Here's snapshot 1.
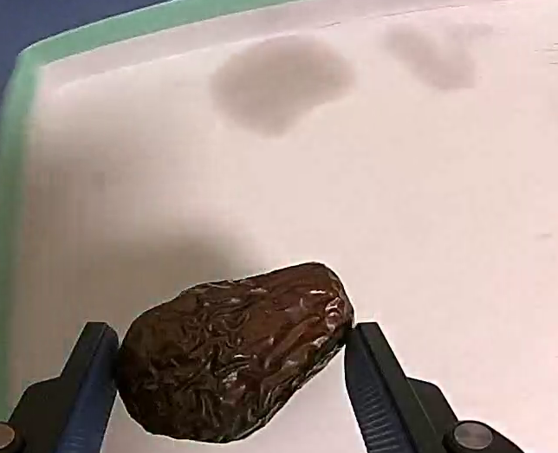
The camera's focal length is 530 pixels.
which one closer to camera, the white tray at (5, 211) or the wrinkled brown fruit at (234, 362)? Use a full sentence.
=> The white tray at (5, 211) and the wrinkled brown fruit at (234, 362) differ in depth, and the closer of them is the wrinkled brown fruit.
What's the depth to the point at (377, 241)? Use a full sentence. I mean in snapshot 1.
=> The point at (377, 241) sits 7.4 in from the camera.
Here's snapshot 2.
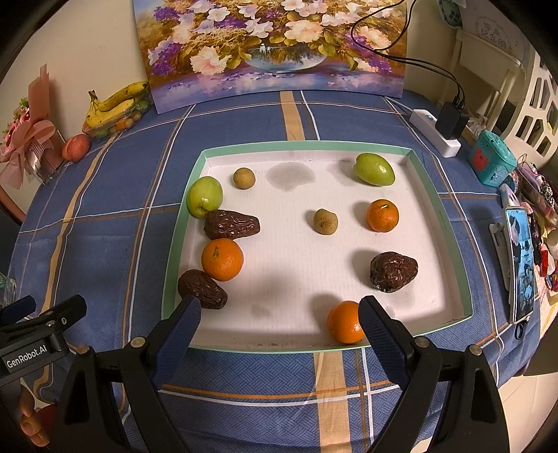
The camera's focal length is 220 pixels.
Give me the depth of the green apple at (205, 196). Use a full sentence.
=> In camera coordinates, the green apple at (205, 196) has a depth of 8.1 in.
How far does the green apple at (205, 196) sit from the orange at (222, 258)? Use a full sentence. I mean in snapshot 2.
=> Measured in 3D, the distance from the orange at (222, 258) to the green apple at (205, 196) is 2.8 in.
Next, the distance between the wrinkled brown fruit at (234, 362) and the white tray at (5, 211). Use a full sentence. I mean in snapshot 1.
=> A string stretched from the wrinkled brown fruit at (234, 362) to the white tray at (5, 211) would measure 5.5 in.
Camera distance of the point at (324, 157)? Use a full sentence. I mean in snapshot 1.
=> The range from the camera to the point at (324, 157) is 8.0 in.
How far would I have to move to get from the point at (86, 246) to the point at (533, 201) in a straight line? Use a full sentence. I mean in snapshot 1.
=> A string stretched from the point at (86, 246) to the point at (533, 201) would measure 6.9 in.
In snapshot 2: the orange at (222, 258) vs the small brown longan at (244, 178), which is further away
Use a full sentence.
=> Looking at the orange at (222, 258) and the small brown longan at (244, 178), the one further back is the small brown longan.
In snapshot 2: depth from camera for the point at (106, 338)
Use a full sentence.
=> Measured from the camera, the point at (106, 338) is 6.7 in away.
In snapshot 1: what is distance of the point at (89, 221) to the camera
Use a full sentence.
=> Relative to the camera, the point at (89, 221) sits at a depth of 8.2 in.
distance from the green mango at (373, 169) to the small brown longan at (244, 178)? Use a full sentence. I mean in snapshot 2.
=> From the green mango at (373, 169) to the small brown longan at (244, 178) it is 5.8 in.
